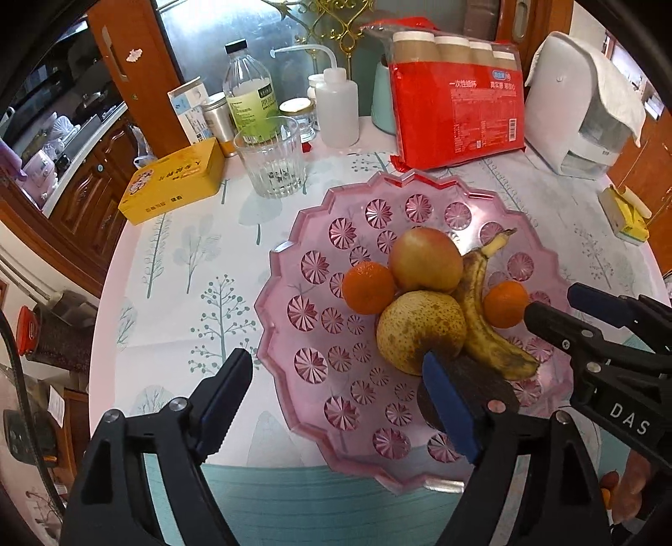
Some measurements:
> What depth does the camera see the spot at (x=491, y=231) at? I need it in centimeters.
roughly 22.7 cm
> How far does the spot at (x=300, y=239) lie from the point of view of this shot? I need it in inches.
roughly 8.5 in
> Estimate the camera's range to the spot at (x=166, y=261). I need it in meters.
roughly 0.298 m
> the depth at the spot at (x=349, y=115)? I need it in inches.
roughly 12.7 in
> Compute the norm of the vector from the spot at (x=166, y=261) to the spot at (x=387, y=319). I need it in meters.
roughly 0.294 m
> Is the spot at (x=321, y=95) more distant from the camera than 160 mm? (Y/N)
Y
